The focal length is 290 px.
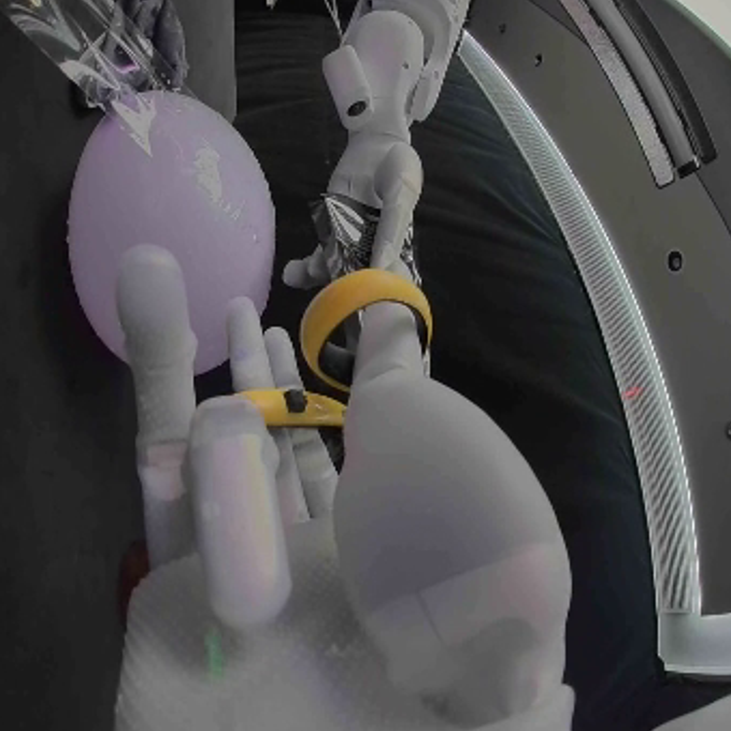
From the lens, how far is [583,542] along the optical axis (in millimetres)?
811

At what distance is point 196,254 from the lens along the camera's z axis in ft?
0.465

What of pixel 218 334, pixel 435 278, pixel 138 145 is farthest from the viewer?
pixel 435 278

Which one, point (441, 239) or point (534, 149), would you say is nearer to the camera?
point (441, 239)

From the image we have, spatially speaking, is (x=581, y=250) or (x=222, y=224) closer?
(x=222, y=224)

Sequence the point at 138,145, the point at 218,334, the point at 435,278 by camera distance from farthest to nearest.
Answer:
the point at 435,278 > the point at 218,334 > the point at 138,145

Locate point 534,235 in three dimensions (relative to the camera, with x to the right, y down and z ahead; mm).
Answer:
(854, -535, 1269)

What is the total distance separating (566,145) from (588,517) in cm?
155.5

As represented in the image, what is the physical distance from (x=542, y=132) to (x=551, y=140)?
0.282 feet

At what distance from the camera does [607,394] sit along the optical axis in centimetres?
105.1

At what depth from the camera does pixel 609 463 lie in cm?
93.3

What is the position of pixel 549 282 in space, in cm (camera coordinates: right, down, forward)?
(86.4, -31.8, 118.2)

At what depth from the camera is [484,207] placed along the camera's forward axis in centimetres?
122.6

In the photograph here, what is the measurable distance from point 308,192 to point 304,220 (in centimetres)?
11.8

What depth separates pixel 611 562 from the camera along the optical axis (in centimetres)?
78.6

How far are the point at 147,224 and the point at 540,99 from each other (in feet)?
7.063

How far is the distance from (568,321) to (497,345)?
48.4 centimetres

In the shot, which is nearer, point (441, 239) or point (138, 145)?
point (138, 145)

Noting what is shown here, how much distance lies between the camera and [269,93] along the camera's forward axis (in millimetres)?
1149

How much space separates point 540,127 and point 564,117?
179 mm

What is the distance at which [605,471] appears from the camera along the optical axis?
916mm

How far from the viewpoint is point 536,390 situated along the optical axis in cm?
97.1

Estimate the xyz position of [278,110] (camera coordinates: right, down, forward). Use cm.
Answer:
(-40.0, -94.0, 110.5)
